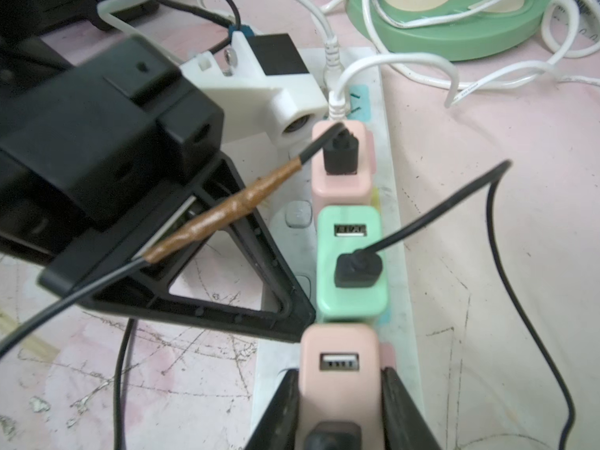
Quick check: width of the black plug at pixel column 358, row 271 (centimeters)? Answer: 1.5 centimeters
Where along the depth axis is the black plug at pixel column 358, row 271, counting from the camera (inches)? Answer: 3.4 inches
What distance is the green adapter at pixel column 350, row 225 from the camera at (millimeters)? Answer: 102 millimeters
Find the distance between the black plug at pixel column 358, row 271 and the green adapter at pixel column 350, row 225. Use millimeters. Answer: 21 millimeters
